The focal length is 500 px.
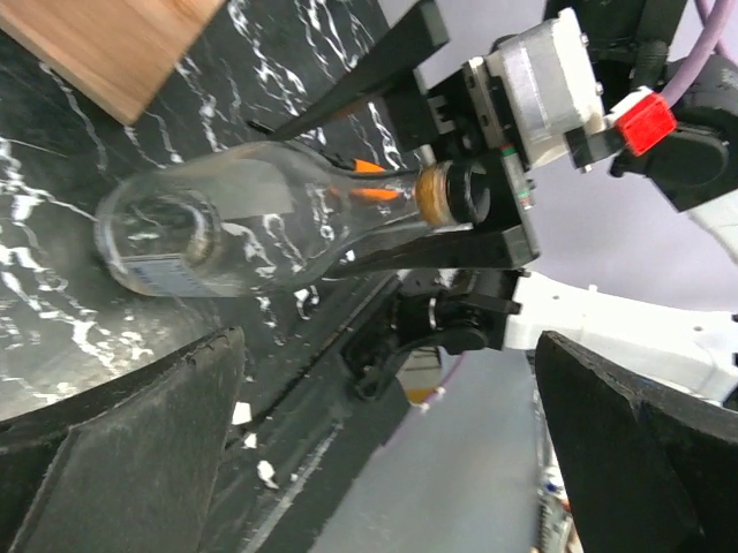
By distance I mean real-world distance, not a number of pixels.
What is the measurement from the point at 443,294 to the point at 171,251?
0.929ft

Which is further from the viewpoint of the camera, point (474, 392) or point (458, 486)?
point (474, 392)

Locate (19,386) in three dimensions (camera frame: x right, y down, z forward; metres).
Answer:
(-0.206, 0.065, 0.301)

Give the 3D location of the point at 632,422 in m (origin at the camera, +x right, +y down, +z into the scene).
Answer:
(0.047, 0.026, 0.086)

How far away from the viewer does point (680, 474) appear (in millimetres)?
71

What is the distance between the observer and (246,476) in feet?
1.329

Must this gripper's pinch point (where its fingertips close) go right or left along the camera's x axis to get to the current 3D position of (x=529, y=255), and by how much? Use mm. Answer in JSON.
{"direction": "right", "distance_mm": 76}

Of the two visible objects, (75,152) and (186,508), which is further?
(75,152)

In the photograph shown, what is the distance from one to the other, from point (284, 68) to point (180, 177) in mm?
266

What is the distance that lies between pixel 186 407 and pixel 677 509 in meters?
0.096

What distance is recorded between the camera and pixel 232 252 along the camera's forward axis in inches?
10.39

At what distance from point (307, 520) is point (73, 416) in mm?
401

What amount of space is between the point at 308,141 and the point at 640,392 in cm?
46.1

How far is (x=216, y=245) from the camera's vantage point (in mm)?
266

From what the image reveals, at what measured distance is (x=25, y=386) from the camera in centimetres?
30.4

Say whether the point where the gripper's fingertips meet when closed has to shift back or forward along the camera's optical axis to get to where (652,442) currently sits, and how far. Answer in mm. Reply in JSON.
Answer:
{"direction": "back", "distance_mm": 70}

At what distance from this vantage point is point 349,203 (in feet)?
0.820

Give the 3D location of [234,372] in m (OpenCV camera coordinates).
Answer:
(-0.038, 0.028, 0.144)

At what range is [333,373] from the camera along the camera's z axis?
1.608ft

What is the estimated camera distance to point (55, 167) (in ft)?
1.096

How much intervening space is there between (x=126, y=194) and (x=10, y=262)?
78 millimetres

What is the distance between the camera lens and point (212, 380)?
12.7cm

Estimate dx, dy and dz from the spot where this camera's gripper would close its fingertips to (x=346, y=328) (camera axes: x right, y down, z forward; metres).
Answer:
(-0.028, 0.034, 0.364)

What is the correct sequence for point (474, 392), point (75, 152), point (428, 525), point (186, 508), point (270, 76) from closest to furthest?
point (186, 508), point (75, 152), point (270, 76), point (428, 525), point (474, 392)

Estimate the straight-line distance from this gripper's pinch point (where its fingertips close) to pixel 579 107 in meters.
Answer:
0.119

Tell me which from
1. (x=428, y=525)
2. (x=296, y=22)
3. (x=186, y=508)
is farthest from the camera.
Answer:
(x=428, y=525)

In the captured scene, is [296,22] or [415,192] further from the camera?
[296,22]
